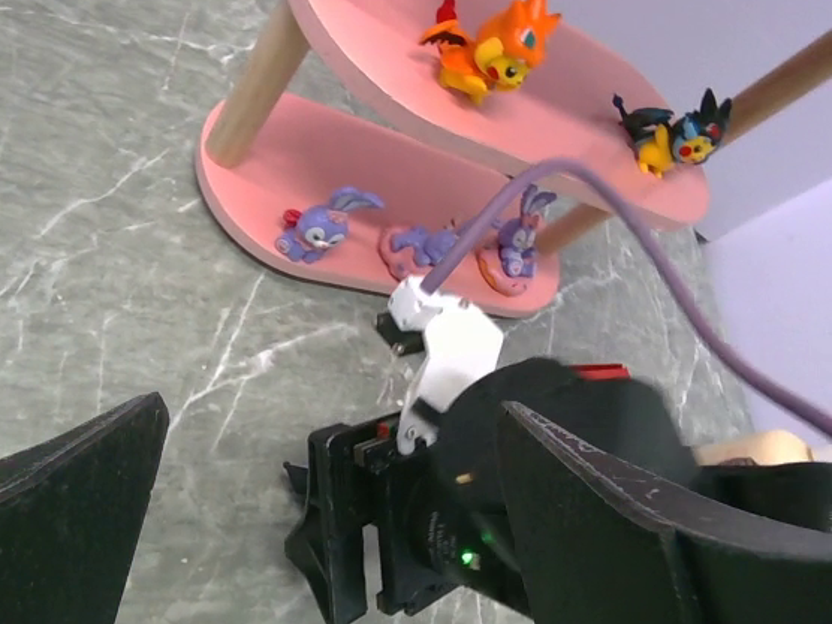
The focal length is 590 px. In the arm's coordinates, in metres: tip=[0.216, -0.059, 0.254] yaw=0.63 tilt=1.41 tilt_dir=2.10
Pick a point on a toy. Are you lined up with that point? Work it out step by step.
Toy: at (508, 48)
Going straight down, the gripper lands at: (113, 544)
Error right in the image ~ 0.097 m
Error up in the image ~ 0.218 m
Image right, in the arm's axes = (cos(yaw), sin(yaw)) = (cos(0.63), sin(0.63)) = (0.808, 0.589)
Image up, in the arm's axes = (-sin(yaw), cos(yaw)) = (-0.589, 0.808)
Move = error right * image right + error up * image up = 0.097 * (0.808, 0.589) + 0.218 * (-0.589, 0.808) = (-0.050, 0.233) m
Goal = tip + move = (0.216, -0.059) + (-0.050, 0.233) = (0.166, 0.174) m
Length of the move = sqrt((-0.050)**2 + 0.233**2) = 0.238 m
Lined up (within 0.02 m)? 0.238 >= 0.02, so no
